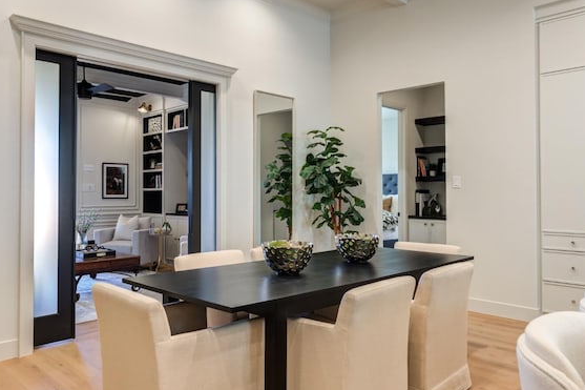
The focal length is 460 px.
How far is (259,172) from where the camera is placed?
486 cm

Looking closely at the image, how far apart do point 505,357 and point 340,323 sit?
196 cm

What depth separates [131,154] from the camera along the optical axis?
8.07 m

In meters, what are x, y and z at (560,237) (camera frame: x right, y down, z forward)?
(2.29, 0.36, 4.00)

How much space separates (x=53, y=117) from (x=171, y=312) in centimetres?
197

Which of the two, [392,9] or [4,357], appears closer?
[4,357]

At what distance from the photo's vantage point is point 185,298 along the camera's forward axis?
6.03 ft

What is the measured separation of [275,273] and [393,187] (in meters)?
5.63

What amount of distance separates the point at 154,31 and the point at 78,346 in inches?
104

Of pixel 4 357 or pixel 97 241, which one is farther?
pixel 97 241

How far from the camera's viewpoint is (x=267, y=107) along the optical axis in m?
4.95

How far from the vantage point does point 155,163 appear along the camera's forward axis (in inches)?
313

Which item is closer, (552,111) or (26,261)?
(26,261)

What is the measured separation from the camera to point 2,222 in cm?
311

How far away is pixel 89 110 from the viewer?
7656 millimetres

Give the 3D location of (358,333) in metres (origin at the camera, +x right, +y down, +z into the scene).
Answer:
(0.26, 0.55, 1.85)

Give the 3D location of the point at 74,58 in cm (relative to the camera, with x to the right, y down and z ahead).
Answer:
(-168, -105, 346)

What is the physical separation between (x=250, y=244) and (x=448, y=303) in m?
2.67

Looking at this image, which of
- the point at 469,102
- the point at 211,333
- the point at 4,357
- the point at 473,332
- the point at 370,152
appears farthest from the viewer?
the point at 370,152

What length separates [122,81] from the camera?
6079 mm

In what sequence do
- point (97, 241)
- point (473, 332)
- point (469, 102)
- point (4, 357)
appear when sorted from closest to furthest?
point (4, 357), point (473, 332), point (469, 102), point (97, 241)

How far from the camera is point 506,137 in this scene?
4.29 m

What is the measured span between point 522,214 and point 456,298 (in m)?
2.10
